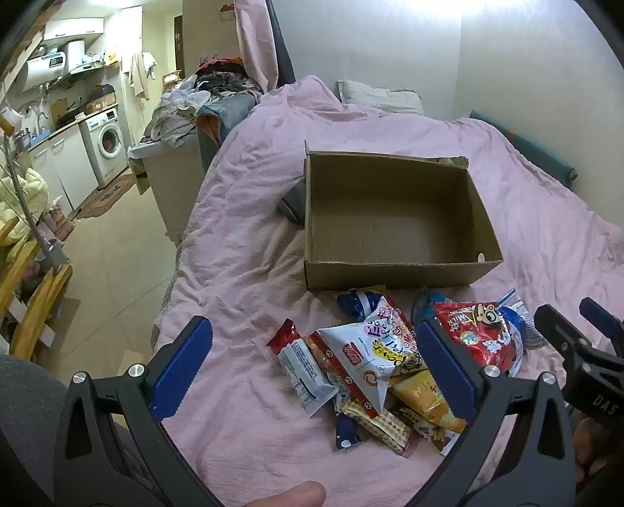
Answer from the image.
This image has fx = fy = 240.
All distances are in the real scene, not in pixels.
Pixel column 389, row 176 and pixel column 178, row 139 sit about 27.5 inches from each other.
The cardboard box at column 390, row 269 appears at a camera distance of 10.6 inches.
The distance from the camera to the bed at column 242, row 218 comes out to 17.5 inches.
